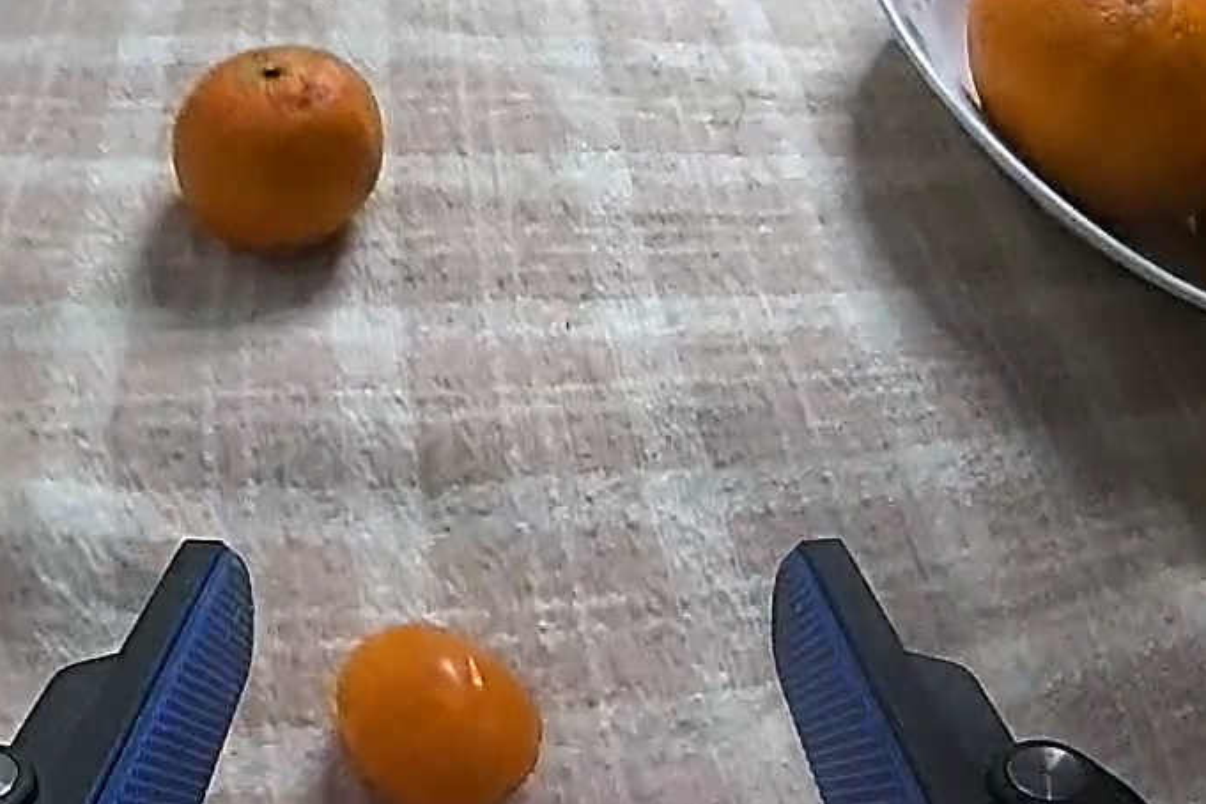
the orange at (273, 139) distance from viewpoint:
18.3 cm.
the orange at (273, 139) grasp width:
3.8 cm.
